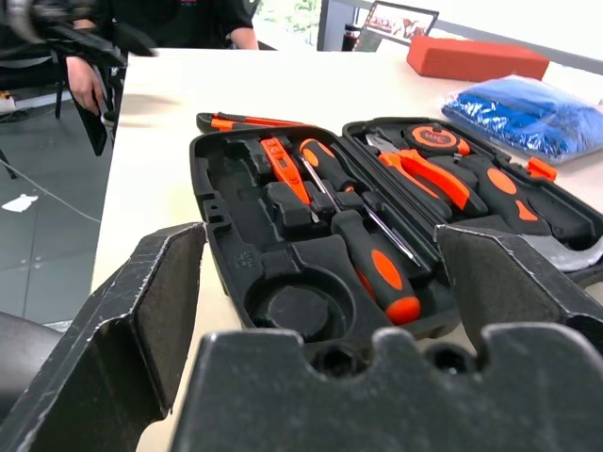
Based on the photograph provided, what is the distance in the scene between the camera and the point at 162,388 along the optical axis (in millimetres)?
66

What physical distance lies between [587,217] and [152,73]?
0.552 metres

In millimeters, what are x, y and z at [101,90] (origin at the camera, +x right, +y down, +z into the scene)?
(-575, -389, 1080)

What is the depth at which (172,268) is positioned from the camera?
0.074 meters

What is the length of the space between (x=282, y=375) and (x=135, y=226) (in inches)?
9.62

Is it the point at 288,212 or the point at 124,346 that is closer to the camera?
the point at 124,346

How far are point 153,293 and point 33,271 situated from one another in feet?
4.523

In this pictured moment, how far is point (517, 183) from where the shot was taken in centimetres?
31.2

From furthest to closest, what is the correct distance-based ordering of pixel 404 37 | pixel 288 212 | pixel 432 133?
1. pixel 404 37
2. pixel 432 133
3. pixel 288 212

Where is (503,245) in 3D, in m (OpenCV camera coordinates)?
(0.041, 0.004, 0.073)

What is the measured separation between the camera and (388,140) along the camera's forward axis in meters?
0.380

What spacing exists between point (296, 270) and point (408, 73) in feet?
1.995

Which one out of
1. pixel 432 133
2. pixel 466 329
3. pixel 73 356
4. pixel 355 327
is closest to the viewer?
pixel 73 356

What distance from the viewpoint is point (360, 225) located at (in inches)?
9.86

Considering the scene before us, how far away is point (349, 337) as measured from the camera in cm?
17.8

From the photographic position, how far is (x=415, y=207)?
0.265m

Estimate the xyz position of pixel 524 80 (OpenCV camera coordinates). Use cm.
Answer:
(30.1, -18.9, 48.8)

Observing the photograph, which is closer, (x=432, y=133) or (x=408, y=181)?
(x=408, y=181)

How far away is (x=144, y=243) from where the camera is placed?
7.4cm

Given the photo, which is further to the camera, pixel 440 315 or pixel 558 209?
pixel 558 209

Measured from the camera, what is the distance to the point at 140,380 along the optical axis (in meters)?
0.063

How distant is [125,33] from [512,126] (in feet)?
1.610

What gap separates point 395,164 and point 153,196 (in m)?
0.203
